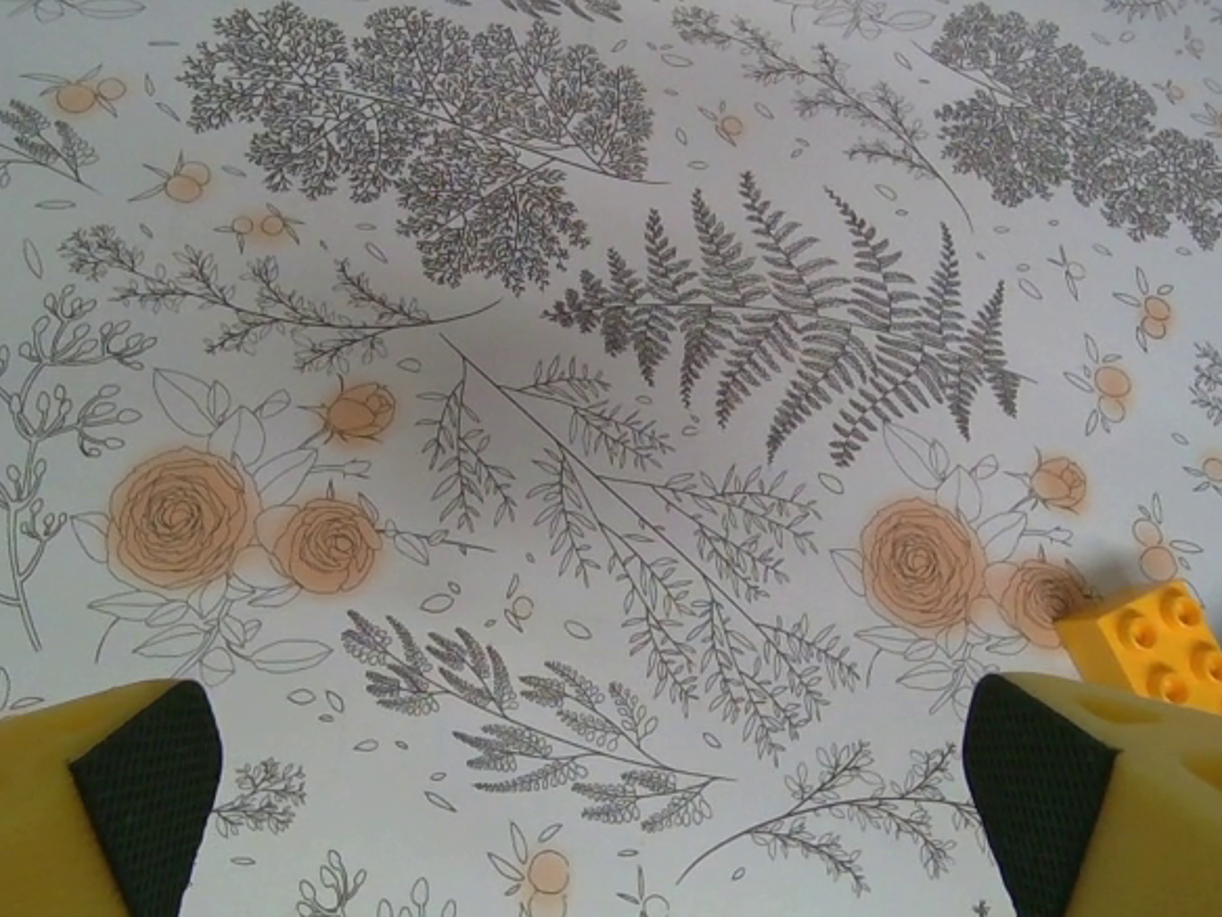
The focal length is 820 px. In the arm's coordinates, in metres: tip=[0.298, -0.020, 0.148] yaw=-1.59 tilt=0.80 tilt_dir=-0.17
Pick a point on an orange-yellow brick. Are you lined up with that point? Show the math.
Orange-yellow brick: at (1158, 645)
Where the gripper would land if it went straight down: (512, 708)
Error right in the image: about 0.178 m
Error up in the image: about 0.013 m
Image right, in the arm's axes = (cos(yaw), sin(yaw)) = (cos(-1.59), sin(-1.59)) = (-0.019, -1.000)
Image up, in the arm's axes = (-sin(yaw), cos(yaw)) = (1.000, -0.019)
Move = error right * image right + error up * image up = 0.178 * (-0.019, -1.000) + 0.013 * (1.000, -0.019) = (0.010, -0.178) m
Target = tip + move = (0.298, -0.020) + (0.010, -0.178) = (0.308, -0.198) m
Length of the move = sqrt(0.010^2 + (-0.178)^2) = 0.178 m
Lined up (within 0.02 m)? 0.178 >= 0.02, so no
